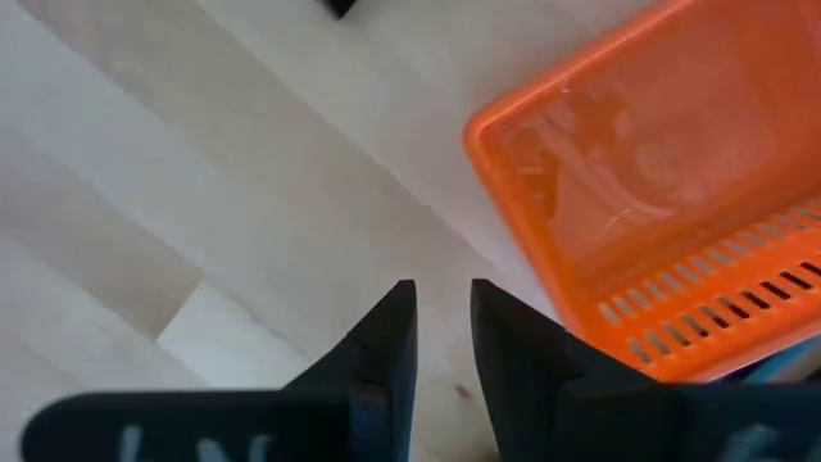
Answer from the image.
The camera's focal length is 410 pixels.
Measured along the approach axis, the fingertips are short of the orange basket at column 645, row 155 by 7.5 centimetres.
The horizontal offset in the image from the tool tip to the orange basket is 8.7 centimetres to the right.
In the wrist view, the vertical jog that puts the tool tip in line with the orange basket is 2.5 centimetres up.
